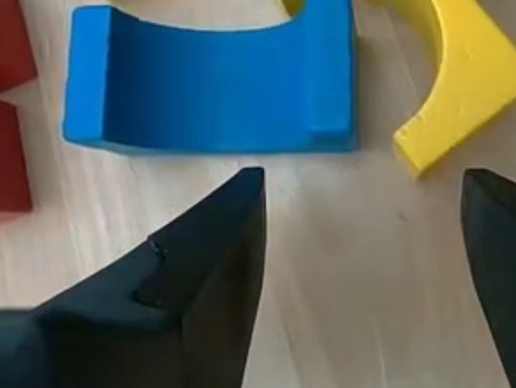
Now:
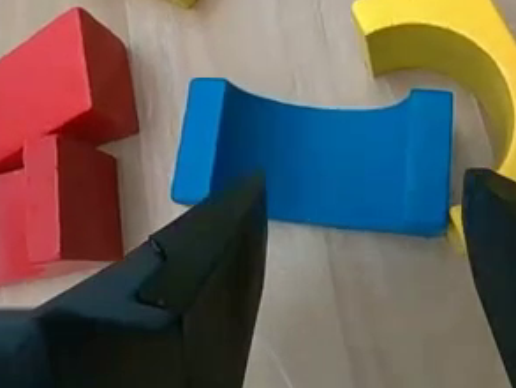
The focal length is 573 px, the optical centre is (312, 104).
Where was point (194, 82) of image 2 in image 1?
[77, 11]
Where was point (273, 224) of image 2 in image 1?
[186, 158]
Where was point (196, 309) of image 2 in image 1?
on the gripper
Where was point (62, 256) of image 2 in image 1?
out of view
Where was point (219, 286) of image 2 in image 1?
on the gripper
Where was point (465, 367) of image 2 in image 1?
[389, 281]
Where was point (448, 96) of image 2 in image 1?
out of view
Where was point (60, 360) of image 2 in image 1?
on the gripper
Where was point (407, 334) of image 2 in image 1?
[329, 254]
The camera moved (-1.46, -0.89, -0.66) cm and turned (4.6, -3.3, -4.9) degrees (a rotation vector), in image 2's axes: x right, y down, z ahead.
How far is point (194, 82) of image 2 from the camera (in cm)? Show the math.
Match in image 1: (77, 11)
Lens distortion: small
Corrected for the turn = (77, 11) rotated by (-4.6, 3.3, 4.9) degrees = (123, 41)
Shift in x = 123 - 194 = -71 px
Pixels from centre = 123 - 312 = -189 px
Depth = (focal length × move right - pixels from centre × move ahead) / shift = (573 × (-1.46) - (-189) × (-0.66)) / (-71) = (-836.58 - 124.74) / (-71) = -961.32 / (-71) = 13.5 cm
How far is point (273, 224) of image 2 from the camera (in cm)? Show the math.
Match in image 1: (186, 158)
Lens distortion: small
Corrected for the turn = (186, 158) rotated by (-4.6, 3.3, 4.9) degrees = (213, 194)
Shift in x = 213 - 273 = -60 px
Pixels from centre = 213 - 312 = -99 px
Depth = (focal length × move right - pixels from centre × move ahead) / shift = (573 × (-1.46) - (-99) × (-0.66)) / (-60) = (-836.58 - 65.34) / (-60) = -901.92 / (-60) = 15.0 cm
